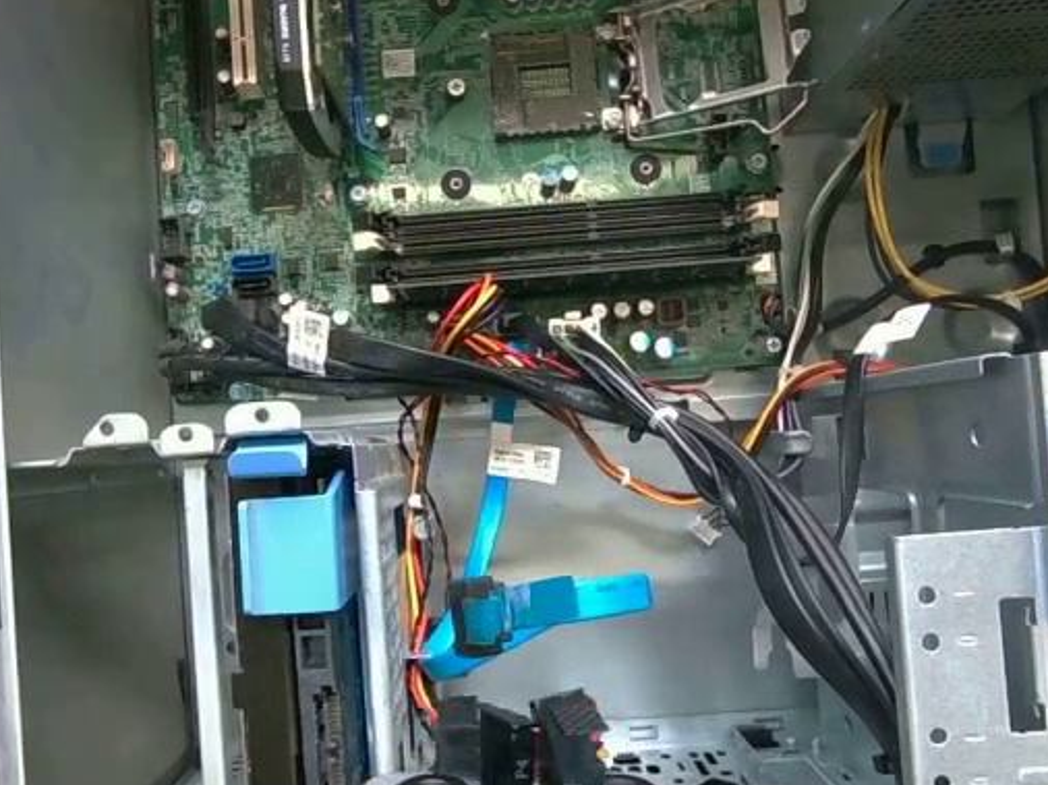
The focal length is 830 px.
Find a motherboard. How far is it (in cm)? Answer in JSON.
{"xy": [506, 121], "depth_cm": 32.5}
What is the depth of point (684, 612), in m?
0.34
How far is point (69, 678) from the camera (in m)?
0.24
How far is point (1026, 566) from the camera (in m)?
0.17
